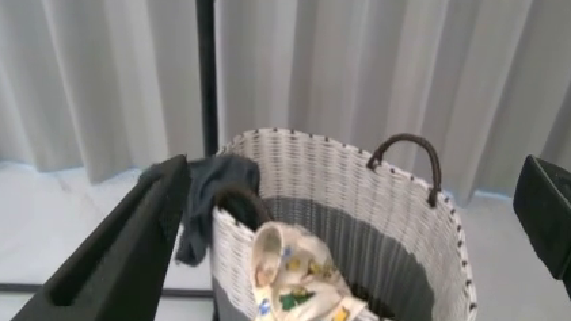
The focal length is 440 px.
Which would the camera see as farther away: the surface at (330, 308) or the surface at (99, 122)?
the surface at (99, 122)
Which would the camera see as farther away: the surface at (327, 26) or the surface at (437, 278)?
the surface at (327, 26)
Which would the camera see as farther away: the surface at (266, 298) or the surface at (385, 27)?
the surface at (385, 27)
